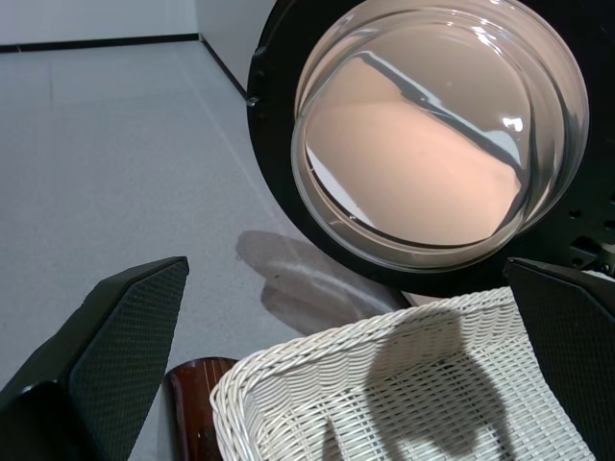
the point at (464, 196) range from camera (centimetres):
36.4
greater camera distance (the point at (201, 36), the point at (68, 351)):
point at (201, 36)
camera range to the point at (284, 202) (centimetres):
54.6
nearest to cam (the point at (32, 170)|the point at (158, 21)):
point at (32, 170)
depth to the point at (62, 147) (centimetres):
102.5
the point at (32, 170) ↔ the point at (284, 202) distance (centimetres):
78.7
